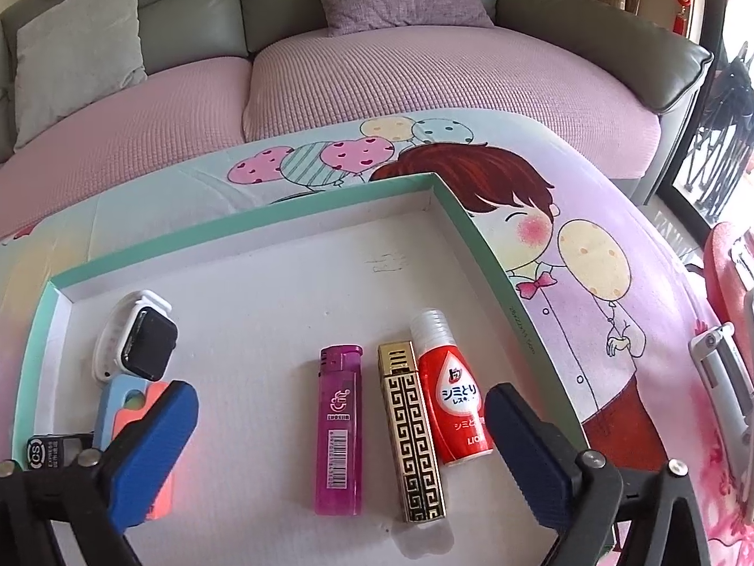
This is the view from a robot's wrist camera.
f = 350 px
From what you can see, is the translucent purple plastic lighter at column 339, row 443 too wide to fit between fingers opened to 30 mm?
1: Yes
2: No
Answer: 2: No
Which direction, right or left, would a robot push the translucent purple plastic lighter at column 339, row 443 to get it to the cartoon-printed cloth at column 616, row 311?
1: left
2: right
Answer: 2: right
Pretend the robot grabs the gold embossed lighter at column 408, row 423 and brings it to the cartoon-printed cloth at column 616, row 311. Does the gripper carry it left or right in the frame?
1: right
2: left
Answer: 1: right
In camera-relative terms, what left/right, up/down and forward/back movement carries the translucent purple plastic lighter at column 339, row 443 to the position of the red squeeze bottle at column 452, row 392?
1: left by 48 mm / up by 22 mm / back by 1 mm
2: right by 48 mm / up by 22 mm / back by 1 mm
3: right by 48 mm / down by 22 mm / back by 1 mm
4: left by 48 mm / down by 22 mm / back by 1 mm
Answer: 2: right by 48 mm / up by 22 mm / back by 1 mm
In the image, to move the cartoon-printed cloth at column 616, row 311 to the gold embossed lighter at column 408, row 423, is the direction down or up?
1: down
2: up
Answer: 1: down
